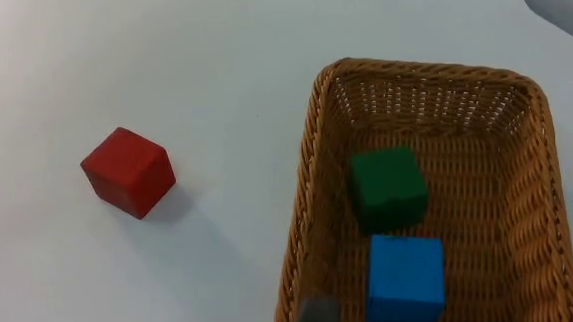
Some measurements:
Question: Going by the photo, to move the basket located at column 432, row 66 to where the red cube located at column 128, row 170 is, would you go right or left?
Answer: left

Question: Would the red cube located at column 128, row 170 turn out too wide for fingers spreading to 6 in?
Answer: no

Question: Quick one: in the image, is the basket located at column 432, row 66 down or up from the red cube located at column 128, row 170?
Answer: up

